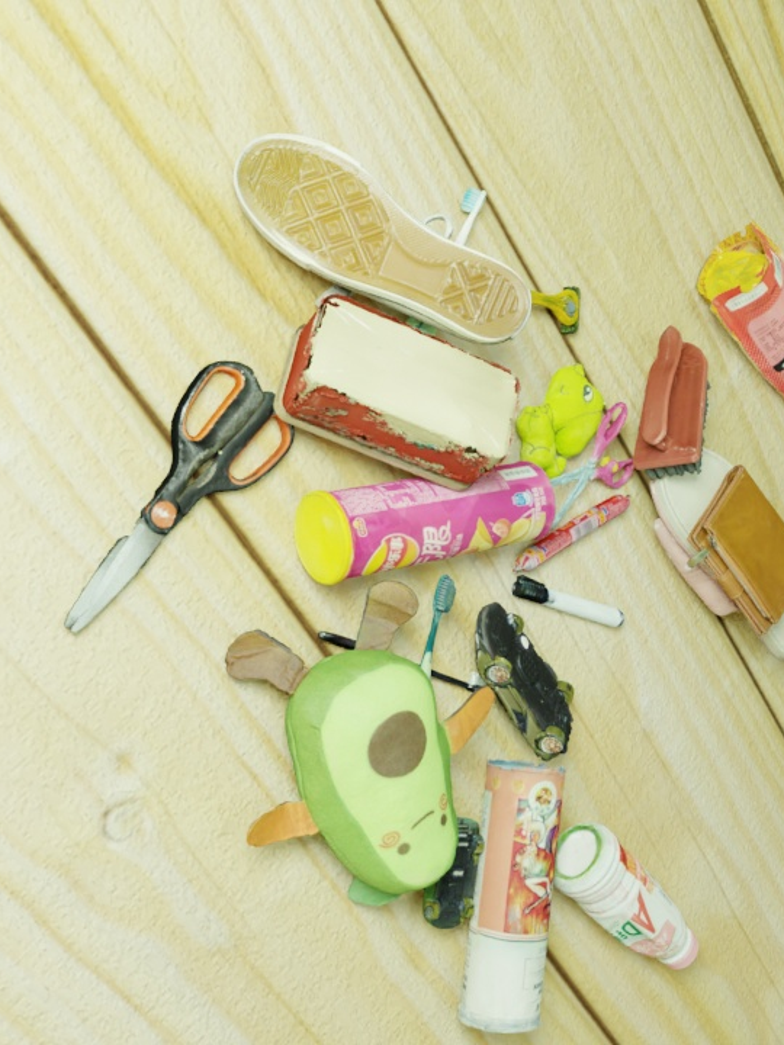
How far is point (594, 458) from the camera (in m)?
1.183
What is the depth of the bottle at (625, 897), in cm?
122.4
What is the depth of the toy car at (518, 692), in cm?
113.6
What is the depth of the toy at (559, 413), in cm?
117.6
